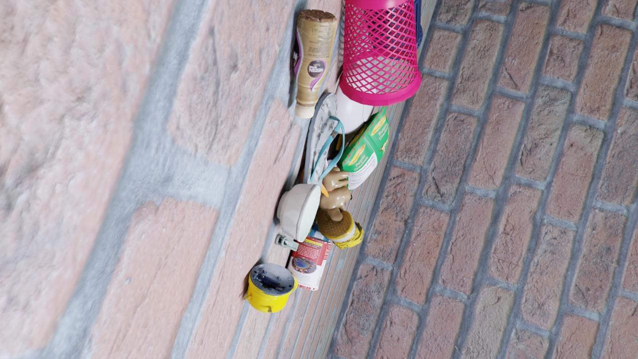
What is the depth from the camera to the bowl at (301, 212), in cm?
89.2
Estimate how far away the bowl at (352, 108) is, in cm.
113.1
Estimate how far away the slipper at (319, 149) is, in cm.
95.7
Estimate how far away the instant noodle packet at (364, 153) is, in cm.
122.6
